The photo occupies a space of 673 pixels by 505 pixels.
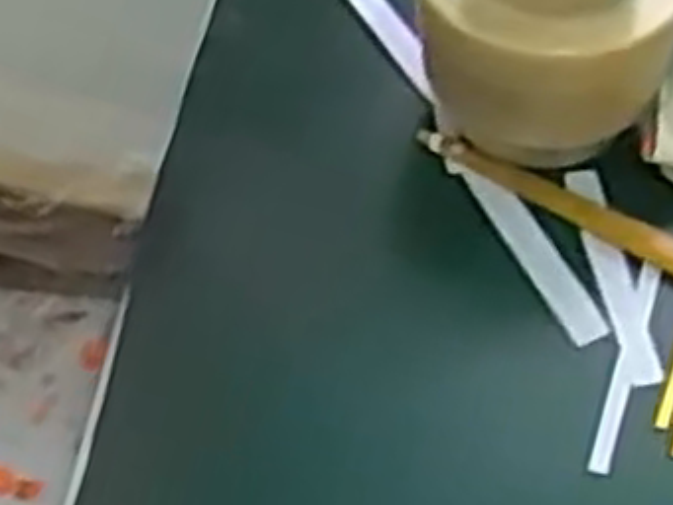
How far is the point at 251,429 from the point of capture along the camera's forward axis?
55.4 cm

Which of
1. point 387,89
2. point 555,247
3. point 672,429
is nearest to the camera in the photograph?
point 672,429

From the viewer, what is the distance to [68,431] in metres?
1.153

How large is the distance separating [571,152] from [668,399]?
11.7cm

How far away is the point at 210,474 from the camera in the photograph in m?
0.544

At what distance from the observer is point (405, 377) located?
56.0 centimetres

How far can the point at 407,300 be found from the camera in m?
0.583

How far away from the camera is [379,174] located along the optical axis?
0.619 m

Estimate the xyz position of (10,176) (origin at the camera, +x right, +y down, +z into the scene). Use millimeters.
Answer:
(-245, -57, 1073)

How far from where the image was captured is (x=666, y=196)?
61.5 cm

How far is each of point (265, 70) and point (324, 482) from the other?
0.212m

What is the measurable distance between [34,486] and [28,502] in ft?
0.046

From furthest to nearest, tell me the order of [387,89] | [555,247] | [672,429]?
1. [387,89]
2. [555,247]
3. [672,429]

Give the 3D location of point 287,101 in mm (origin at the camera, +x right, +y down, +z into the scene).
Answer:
(-22, -69, 646)

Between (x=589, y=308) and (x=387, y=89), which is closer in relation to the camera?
(x=589, y=308)

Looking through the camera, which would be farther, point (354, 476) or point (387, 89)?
point (387, 89)

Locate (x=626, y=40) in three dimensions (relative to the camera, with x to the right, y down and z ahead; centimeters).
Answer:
(11.2, -8.2, 54.5)

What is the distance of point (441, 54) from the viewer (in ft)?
1.912

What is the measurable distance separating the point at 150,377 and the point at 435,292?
11.9cm

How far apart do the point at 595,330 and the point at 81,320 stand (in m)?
0.747

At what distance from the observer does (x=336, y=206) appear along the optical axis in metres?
0.611
